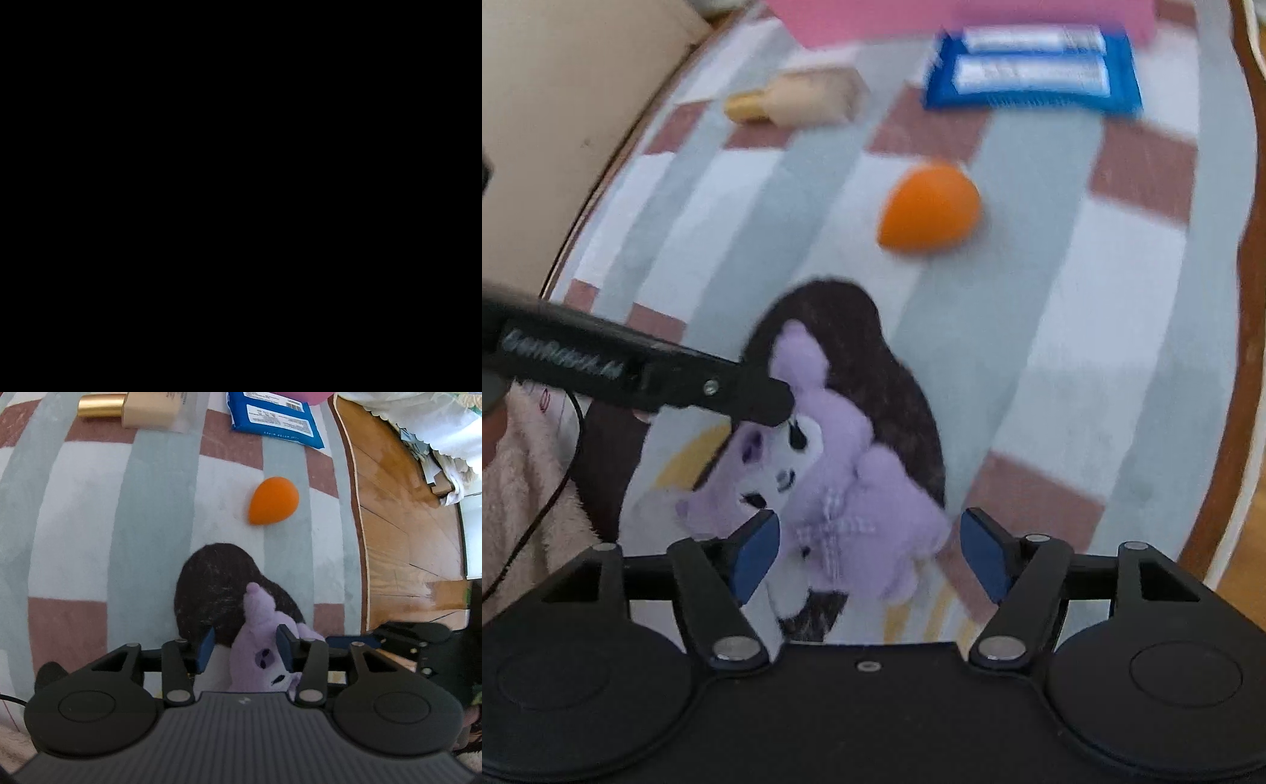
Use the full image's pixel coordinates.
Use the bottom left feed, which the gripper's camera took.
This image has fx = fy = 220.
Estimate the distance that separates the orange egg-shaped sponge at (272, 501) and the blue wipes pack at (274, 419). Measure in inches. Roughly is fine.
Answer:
5 inches
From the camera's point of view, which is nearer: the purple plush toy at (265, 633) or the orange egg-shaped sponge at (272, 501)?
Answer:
The purple plush toy
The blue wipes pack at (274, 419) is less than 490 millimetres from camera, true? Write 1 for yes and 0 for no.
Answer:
1
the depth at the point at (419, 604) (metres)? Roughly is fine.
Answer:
0.39 metres
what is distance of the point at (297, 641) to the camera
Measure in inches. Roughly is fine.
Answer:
4 inches
